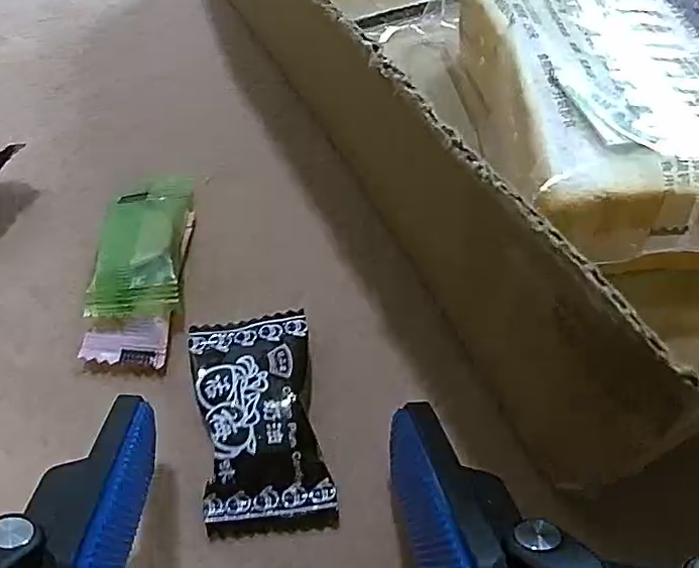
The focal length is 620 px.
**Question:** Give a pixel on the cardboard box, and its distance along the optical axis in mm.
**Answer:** [465, 216], 111 millimetres

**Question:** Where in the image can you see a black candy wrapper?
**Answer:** [262, 426]

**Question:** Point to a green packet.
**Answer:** [141, 251]

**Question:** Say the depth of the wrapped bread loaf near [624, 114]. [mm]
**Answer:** around 139 millimetres

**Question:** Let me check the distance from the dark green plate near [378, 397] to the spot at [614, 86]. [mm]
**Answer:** I can't see the dark green plate here.

